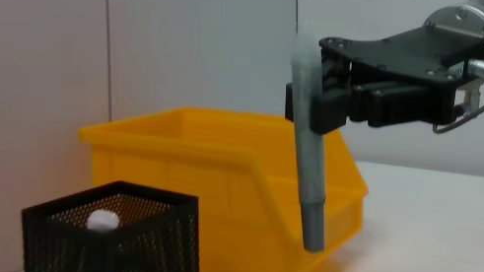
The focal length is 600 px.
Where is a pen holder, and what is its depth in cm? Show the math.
Pixel: (111, 247)
Edges: (23, 233), (198, 233)
Size in the image = 198 − 23 = 175 px
True size ≈ 9.7 cm
Depth = focal length × true size / size in the image = 600 × 9.7 / 175 = 33.3 cm
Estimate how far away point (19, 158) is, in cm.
52.0
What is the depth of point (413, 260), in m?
0.547
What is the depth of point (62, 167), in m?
0.560
